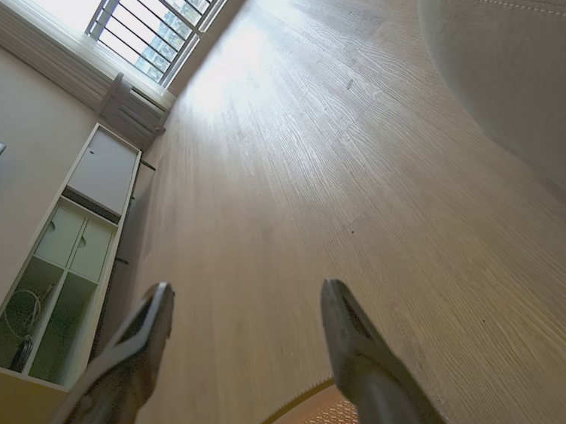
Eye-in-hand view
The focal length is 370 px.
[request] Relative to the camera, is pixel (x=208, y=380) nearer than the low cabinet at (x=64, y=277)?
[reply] yes
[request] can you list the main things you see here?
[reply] floor, cabinet, window, gripper fingers, grey furniture
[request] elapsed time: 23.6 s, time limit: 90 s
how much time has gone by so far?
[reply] 23.6 seconds have gone by.
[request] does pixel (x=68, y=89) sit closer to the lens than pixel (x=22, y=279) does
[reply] no
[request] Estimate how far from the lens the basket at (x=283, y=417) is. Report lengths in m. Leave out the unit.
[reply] 0.46
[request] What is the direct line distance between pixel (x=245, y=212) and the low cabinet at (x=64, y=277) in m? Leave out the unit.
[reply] 0.86
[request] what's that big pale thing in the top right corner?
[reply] a grey piece of furniture with a stitched seam
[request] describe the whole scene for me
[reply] it's a tilted view of a bright room with a light wood floor, seen past two dark gripper fingers. a low cabinet with doors and open shelves runs along the left, and a barred window lets in daylight at the top. there's a bit of something orange with a mesh pattern at the bottom edge.
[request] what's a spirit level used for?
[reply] it's used to check whether a surface is perfectly horizontal or vertical.
